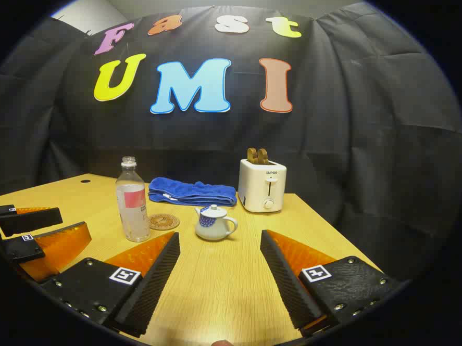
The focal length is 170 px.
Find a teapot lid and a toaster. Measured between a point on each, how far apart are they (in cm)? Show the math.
Teapot lid: at (211, 211), depth: about 35.1 cm
Toaster: at (262, 178), depth: about 46.6 cm
Difference across the image: about 15.8 cm
Depth difference = 46.6 - 35.1 = 11.5 cm
Total distance = sqrt(difference across the image^2 + depth difference^2) = sqrt(15.8^2 + 11.5^2) = 19.5 cm
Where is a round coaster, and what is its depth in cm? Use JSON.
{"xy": [165, 221], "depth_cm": 40.8}
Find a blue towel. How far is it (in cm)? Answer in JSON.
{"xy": [172, 191], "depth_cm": 58.4}
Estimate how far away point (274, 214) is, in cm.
48.3
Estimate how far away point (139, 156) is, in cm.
71.0
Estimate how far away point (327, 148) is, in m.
0.640
